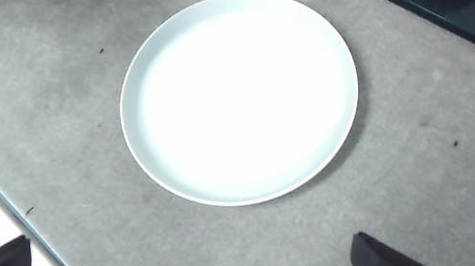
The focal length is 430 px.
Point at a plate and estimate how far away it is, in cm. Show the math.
Position in the image: (237, 106)
Endpoints: (121, 99), (356, 99)
Size in pixels = 356 − 121 = 235 px
Actual size ≈ 18.4 cm
Distance from the camera = focal length × actual size / size in pixels = 430 × 18.4 / 235 = 33.7 cm
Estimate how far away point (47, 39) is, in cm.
42.7
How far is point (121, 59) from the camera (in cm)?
39.8
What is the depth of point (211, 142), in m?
0.345
